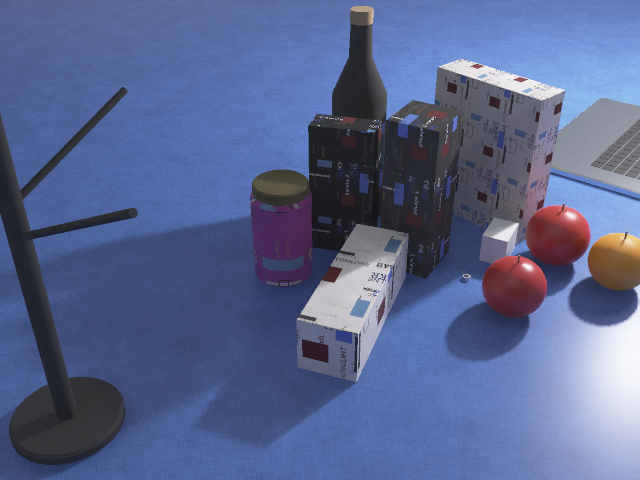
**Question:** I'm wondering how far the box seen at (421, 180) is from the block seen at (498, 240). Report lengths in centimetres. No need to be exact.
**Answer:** 15 centimeters

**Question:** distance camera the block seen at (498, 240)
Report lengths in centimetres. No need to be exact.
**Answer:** 96 centimeters

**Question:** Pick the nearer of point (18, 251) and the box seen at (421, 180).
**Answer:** point (18, 251)

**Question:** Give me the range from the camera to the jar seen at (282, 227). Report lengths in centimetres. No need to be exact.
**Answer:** 89 centimeters

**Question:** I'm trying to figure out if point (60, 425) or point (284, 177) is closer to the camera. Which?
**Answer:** point (60, 425)

